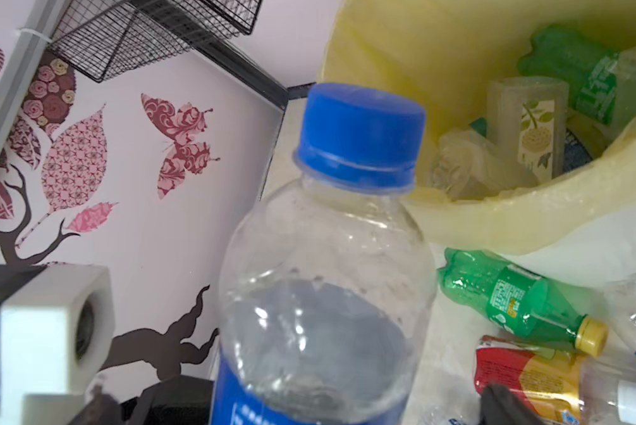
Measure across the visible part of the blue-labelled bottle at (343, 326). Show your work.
Actual size ≈ 5.5 cm
Endpoints: (219, 311), (424, 336)
Apparent size = √((424 − 219)² + (336 − 311)²) = 207 px
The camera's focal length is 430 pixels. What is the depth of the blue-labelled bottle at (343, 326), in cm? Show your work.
Distance = focal length × actual size / apparent size = 430 × 5.5 / 207 = 11.4 cm
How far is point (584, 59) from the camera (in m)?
0.39
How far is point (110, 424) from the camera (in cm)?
8.9
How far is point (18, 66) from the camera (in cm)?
59.0
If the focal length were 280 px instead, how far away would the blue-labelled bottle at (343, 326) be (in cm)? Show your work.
Distance = focal length × actual size / apparent size = 280 × 5.5 / 207 = 7.4 cm
